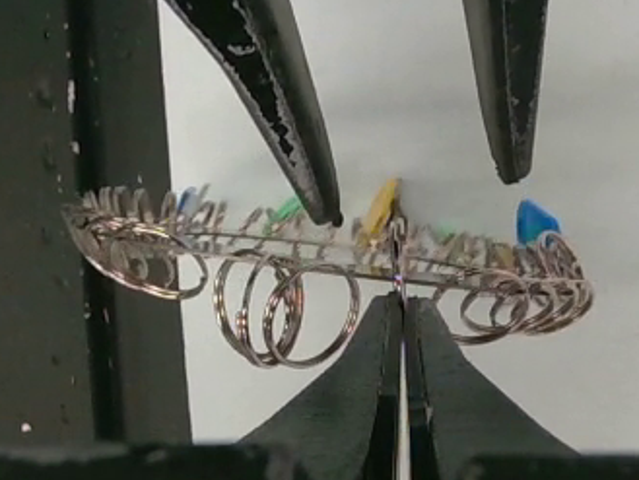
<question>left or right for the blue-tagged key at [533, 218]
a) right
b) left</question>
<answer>a) right</answer>
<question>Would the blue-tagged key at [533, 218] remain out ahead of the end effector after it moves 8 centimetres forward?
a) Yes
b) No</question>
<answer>a) Yes</answer>
